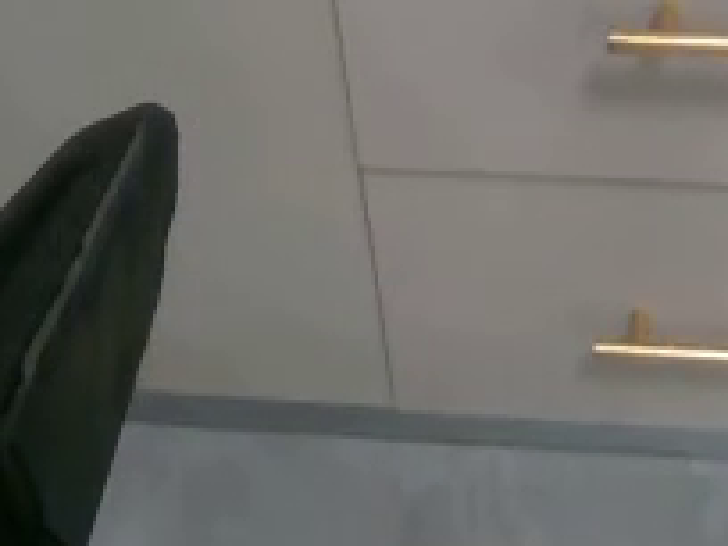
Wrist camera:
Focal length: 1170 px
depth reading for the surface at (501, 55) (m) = 0.53
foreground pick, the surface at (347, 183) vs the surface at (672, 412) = surface at (347, 183)
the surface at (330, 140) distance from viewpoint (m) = 0.59
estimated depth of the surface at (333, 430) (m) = 0.88
